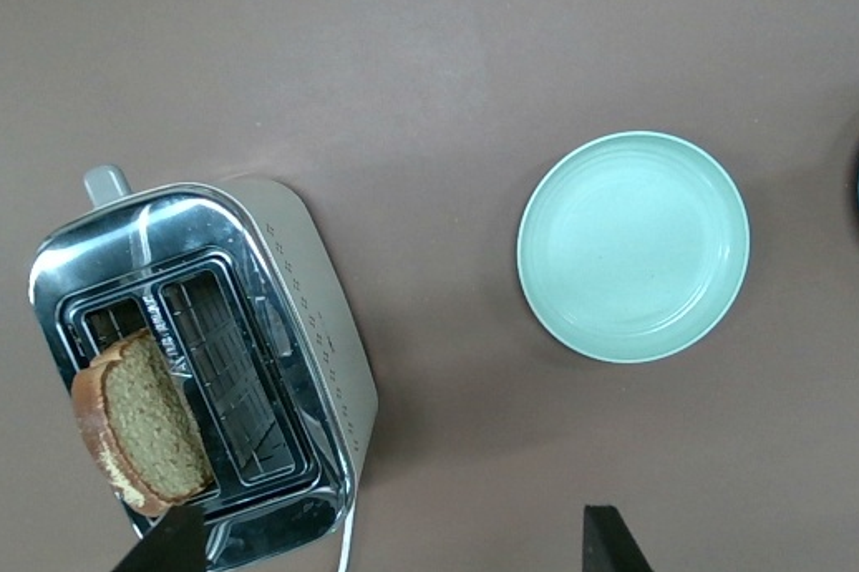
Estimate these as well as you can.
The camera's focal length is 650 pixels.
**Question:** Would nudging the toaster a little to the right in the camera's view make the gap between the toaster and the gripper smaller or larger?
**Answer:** smaller

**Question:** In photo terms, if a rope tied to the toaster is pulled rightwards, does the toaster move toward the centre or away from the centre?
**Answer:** toward the centre

